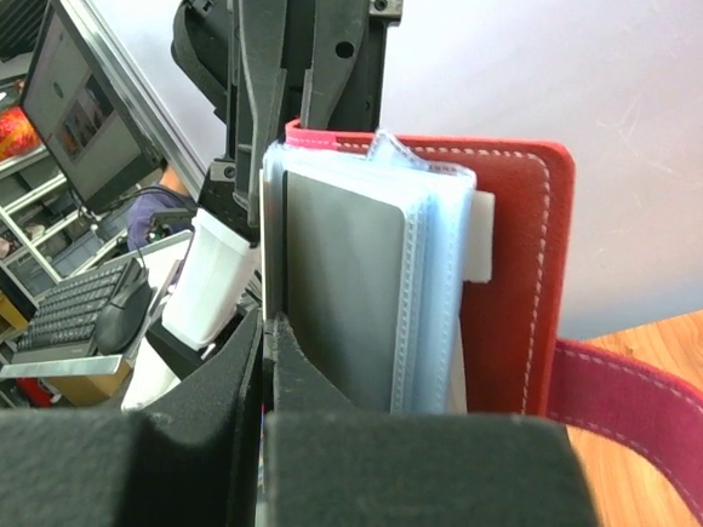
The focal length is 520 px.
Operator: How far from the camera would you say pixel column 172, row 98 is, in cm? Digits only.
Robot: 67.7
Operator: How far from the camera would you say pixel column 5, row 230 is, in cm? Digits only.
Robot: 378.8
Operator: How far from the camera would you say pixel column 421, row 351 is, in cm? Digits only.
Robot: 10.9
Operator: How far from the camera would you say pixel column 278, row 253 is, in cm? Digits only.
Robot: 13.9
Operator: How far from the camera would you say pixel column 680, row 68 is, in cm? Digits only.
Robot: 58.0
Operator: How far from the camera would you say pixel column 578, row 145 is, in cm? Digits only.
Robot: 63.5
